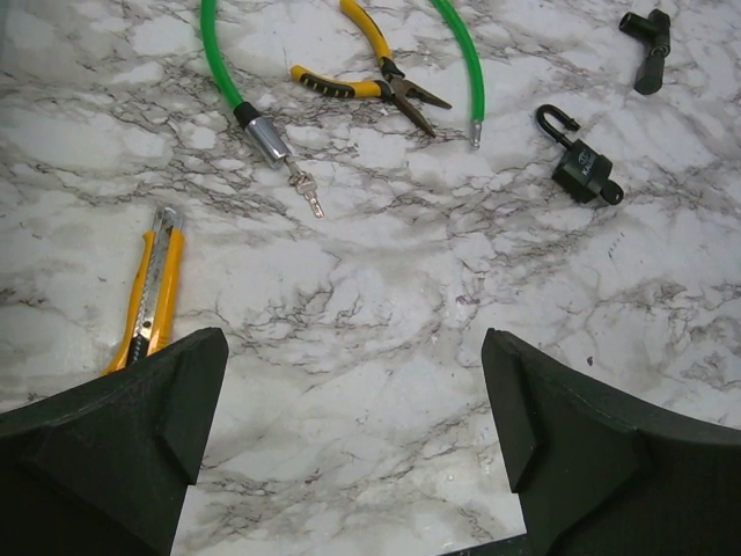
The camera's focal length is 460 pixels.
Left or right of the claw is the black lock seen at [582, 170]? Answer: right
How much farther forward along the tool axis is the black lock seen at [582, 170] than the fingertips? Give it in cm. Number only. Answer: 31.0
